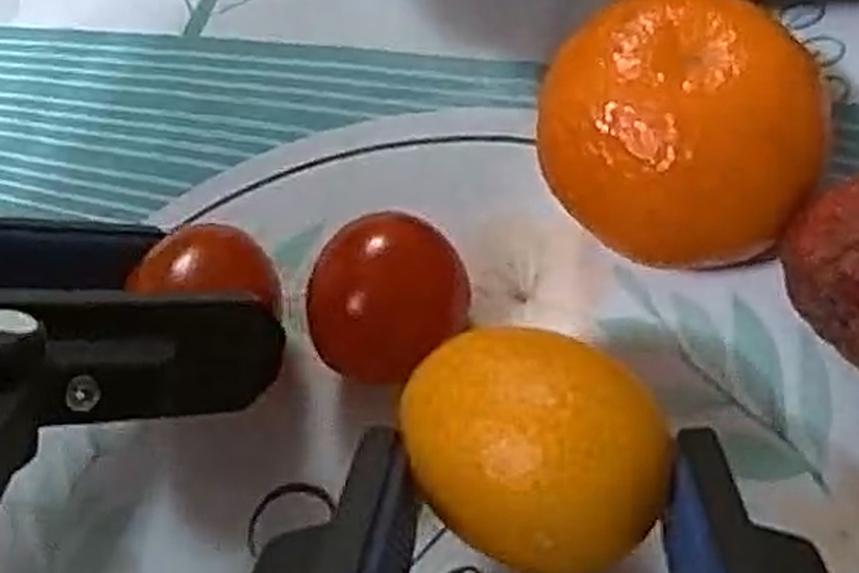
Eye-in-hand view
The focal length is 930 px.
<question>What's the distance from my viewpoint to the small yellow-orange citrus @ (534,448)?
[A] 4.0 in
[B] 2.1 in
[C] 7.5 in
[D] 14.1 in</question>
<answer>A</answer>
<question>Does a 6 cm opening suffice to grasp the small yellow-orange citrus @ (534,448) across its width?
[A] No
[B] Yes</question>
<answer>B</answer>
